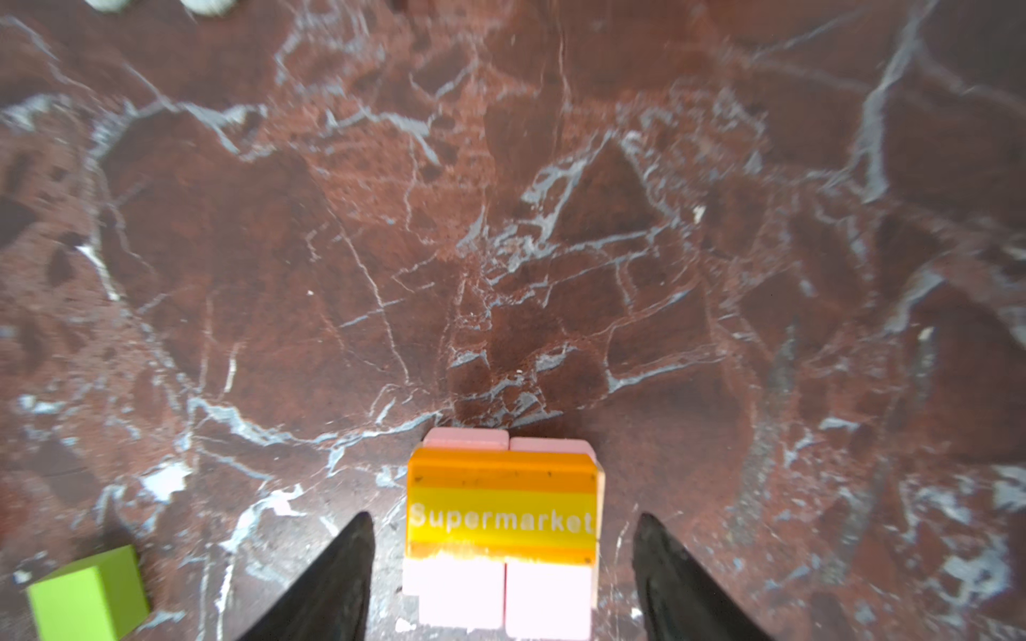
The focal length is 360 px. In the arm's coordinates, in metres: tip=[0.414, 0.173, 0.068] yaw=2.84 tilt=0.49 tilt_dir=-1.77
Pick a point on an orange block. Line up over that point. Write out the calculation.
Orange block: pixel (503, 503)
Going straight down, the gripper lands at: (499, 501)
Offset right in the picture ≈ 0.001 m
Offset up in the picture ≈ -0.001 m
Picture right, in the arm's axes = (cos(yaw), sin(yaw)) = (cos(2.84), sin(2.84)) = (-0.955, 0.297)
Picture up, in the arm's axes = (-sin(yaw), cos(yaw)) = (-0.297, -0.955)
Move = offset right × picture right + offset up × picture up = 0.001 × (-0.955, 0.297) + (-0.001) × (-0.297, -0.955) = (-0.001, 0.001) m
Goal = tip + move = (0.414, 0.173) + (-0.001, 0.001) = (0.413, 0.174) m
Distance to move = √((-0.001)² + 0.001²) = 0.001 m
Lined up already (within 0.02 m)? 0.001 < 0.02, so yes
